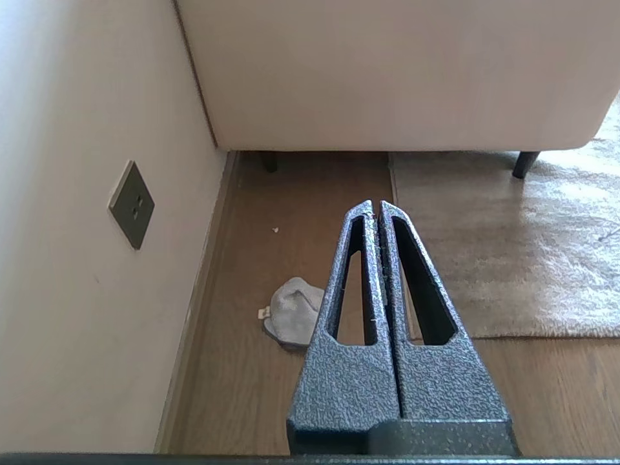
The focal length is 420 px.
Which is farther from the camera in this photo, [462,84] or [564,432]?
[462,84]

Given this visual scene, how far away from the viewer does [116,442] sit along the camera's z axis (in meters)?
0.531

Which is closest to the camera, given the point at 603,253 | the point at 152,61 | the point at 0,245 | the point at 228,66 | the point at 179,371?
the point at 0,245

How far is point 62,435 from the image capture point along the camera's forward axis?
0.425m

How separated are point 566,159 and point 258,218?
843 millimetres

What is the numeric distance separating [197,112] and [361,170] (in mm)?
453

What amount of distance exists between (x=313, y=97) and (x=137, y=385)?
23.31 inches

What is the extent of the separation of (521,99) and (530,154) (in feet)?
0.788

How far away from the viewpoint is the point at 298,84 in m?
0.818

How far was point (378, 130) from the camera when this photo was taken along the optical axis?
2.930ft

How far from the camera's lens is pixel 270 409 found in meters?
0.737

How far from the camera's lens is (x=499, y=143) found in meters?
0.904

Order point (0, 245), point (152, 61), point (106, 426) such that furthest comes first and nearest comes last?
1. point (152, 61)
2. point (106, 426)
3. point (0, 245)

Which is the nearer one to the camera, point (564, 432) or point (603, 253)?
point (564, 432)

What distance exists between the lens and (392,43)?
2.445 feet

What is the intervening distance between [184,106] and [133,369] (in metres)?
0.450

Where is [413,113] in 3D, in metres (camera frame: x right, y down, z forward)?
(0.213, -0.244, 0.858)

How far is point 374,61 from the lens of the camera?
77.3 centimetres

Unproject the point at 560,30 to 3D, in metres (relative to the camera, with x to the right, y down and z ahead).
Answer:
(0.440, -0.357, 0.711)

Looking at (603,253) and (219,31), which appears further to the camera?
(603,253)

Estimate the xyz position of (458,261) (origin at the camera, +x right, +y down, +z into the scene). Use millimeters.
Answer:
(327, 65, 903)

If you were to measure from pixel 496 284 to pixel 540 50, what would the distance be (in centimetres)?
46.0

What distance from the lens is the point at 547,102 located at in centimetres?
82.0
